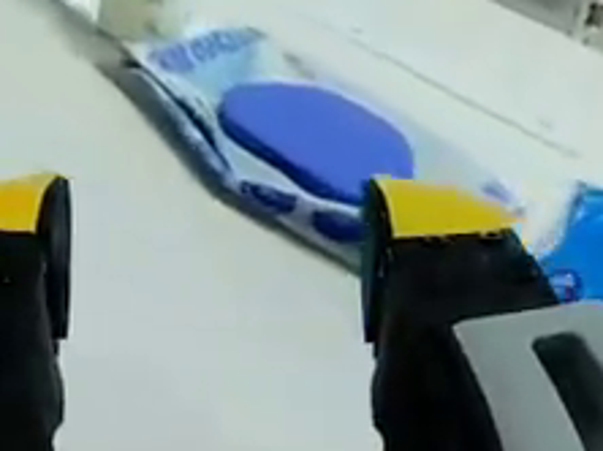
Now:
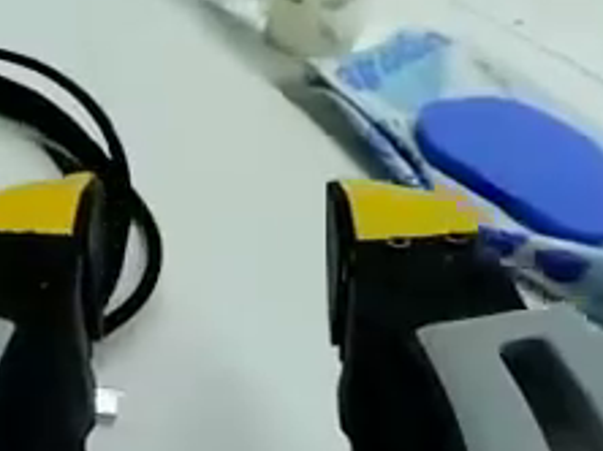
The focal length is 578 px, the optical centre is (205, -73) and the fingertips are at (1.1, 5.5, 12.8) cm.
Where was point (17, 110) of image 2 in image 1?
out of view
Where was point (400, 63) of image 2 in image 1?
[215, 53]
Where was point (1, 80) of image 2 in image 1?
out of view
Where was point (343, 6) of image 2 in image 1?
[161, 2]
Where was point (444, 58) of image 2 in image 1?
[256, 50]
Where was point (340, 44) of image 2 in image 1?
[162, 36]
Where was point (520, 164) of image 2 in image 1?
[310, 140]
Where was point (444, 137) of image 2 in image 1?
[243, 114]
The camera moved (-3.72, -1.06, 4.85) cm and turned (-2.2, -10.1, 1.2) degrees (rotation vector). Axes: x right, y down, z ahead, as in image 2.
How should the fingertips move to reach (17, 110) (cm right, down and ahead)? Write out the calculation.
Same point in image 1: out of view, so can't triangulate
Estimated depth: about 19.6 cm
Right of the camera: about -6.9 cm
Down from the camera: about 6.7 cm
From the fingertips = (right, down, depth) - fingertips = (-6.9, 6.7, 19.6) - (1.1, 5.5, 12.8) = (-8.0, 1.2, 6.8) cm
Is that point where the fingertips would close? no
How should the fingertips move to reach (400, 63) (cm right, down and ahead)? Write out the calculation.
Same point in image 1: (215, 53)
Lens distortion: too large to triangulate
Estimated depth: about 28.5 cm
Right of the camera: about 10.2 cm
Down from the camera: about 7.1 cm
From the fingertips = (right, down, depth) - fingertips = (10.2, 7.1, 28.5) - (1.1, 5.5, 12.8) = (9.1, 1.6, 15.7) cm
Is that point where the fingertips would close? no
